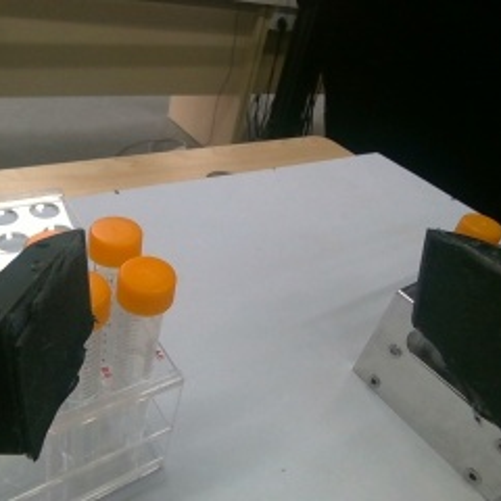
In reality, the orange cap at column 147, row 276 is 1.9 cm wide.
The distance of the orange-capped tube at column 479, row 226 from the orange cap at column 147, row 276 is about 17.2 cm.
From where the picture was taken, the orange cap at column 147, row 276 is about 15.9 cm away.
Along the camera's viewing axis, the orange-capped tube at column 479, row 226 is 22.6 cm out.
